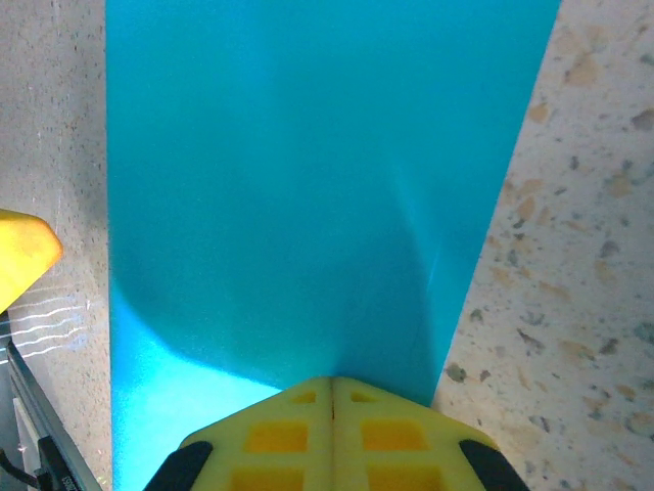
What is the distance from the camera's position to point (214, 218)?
101 mm

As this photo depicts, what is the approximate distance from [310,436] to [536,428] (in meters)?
0.037

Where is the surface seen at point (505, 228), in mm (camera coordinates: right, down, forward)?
(28, -3, 64)

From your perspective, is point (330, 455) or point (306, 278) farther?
point (306, 278)

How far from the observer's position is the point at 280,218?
0.091 m

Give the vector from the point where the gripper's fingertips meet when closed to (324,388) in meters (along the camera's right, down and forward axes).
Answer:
(-0.002, -0.006, -0.009)

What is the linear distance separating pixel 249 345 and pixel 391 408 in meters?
0.042

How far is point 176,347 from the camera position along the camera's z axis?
0.114m

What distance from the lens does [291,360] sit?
0.096 m

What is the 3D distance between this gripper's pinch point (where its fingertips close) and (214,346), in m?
0.036

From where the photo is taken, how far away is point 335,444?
63mm

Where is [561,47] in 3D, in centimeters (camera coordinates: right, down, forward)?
(3.2, -2.8, 5.5)

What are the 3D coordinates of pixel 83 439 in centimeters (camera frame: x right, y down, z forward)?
(-18.4, 14.2, 29.7)

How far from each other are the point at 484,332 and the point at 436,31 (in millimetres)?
50

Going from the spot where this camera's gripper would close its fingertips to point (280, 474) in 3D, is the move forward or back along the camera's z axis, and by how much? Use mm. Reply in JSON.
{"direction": "back", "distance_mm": 34}

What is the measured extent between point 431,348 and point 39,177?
30.4 cm

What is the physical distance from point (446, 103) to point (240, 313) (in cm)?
6.8

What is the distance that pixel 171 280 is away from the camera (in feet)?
0.359

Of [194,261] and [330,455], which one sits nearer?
[330,455]

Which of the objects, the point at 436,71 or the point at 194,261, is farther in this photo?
the point at 194,261

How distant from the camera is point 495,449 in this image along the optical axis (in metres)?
0.061

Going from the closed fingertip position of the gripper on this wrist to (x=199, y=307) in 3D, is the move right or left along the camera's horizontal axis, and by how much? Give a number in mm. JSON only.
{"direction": "left", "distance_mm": 36}

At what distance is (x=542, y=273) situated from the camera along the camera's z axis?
0.061 metres

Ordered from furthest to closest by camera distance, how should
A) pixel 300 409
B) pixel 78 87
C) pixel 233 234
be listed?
pixel 78 87 > pixel 233 234 > pixel 300 409

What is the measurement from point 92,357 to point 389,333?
23.5 centimetres

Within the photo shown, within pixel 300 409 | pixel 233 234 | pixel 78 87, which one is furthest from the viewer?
pixel 78 87

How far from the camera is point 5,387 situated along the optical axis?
1.748ft
